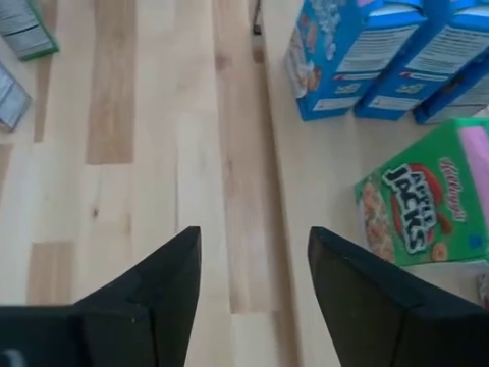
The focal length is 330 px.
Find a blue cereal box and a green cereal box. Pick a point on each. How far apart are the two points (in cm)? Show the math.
Blue cereal box: pixel (350, 35), depth ≈ 19.9 cm
Green cereal box: pixel (452, 199), depth ≈ 16.9 cm
Gap in the image plane ≈ 10.6 cm
Depth gap = 19.9 - 16.9 = 3.0 cm
Straight-line distance = √(gap in the image plane² + depth gap²) = √(10.6² + 3.0²) = 11.0 cm
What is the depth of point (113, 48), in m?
0.365
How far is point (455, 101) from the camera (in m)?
0.262
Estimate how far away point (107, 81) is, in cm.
35.1
